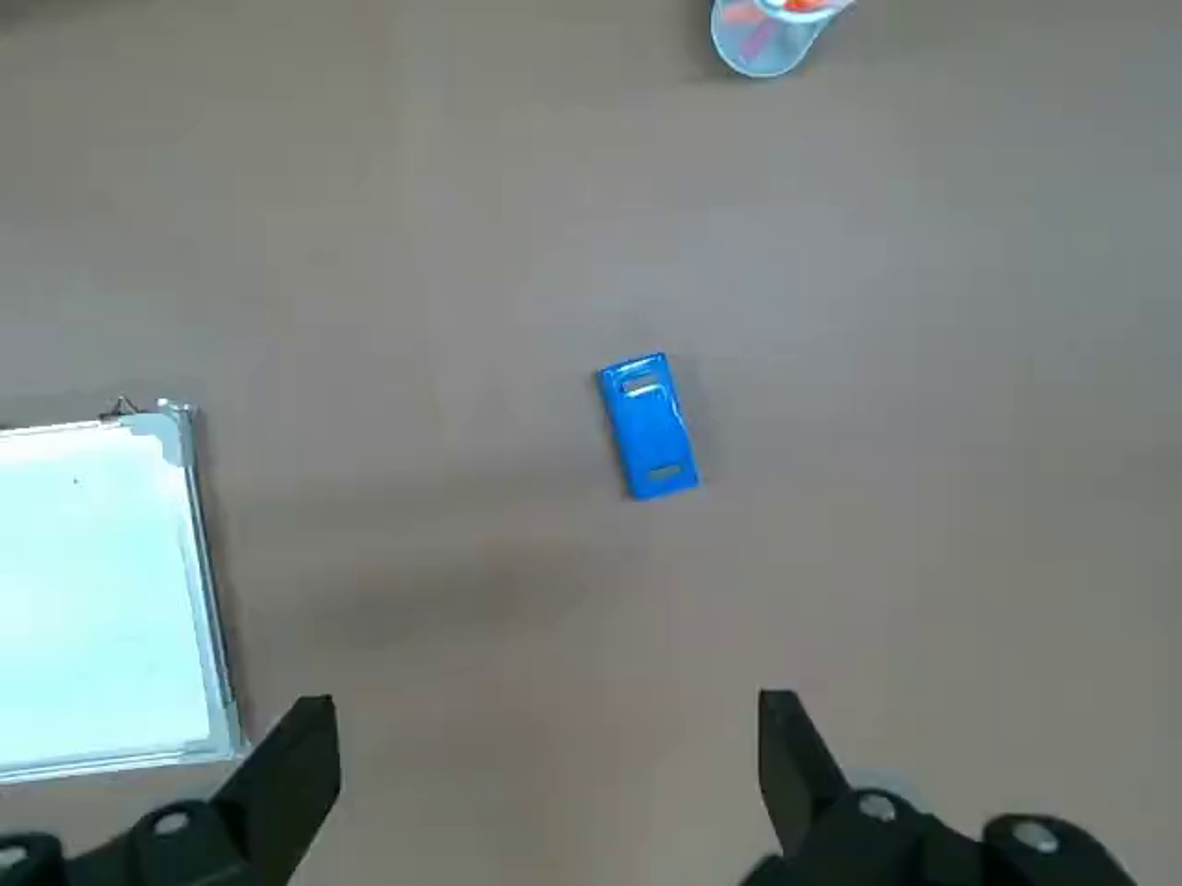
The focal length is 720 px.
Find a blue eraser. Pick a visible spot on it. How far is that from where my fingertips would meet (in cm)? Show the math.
Where the fingertips would meet: pixel (554, 696), depth ≈ 15.6 cm
Blue eraser: pixel (638, 388), depth ≈ 55.2 cm
Forward = object depth − fingertip depth = 55.2 − 15.6 = 39.6 cm
Right of the fingertips ≈ 4.3 cm
Down from the fingertips ≈ -9.9 cm
Straight-line distance = √(forward² + right² + down²) = √(39.6² + 4.3² + (-9.9)²) = 41.0 cm
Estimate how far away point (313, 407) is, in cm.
58.2
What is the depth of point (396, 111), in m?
0.561
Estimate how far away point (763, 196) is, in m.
0.569
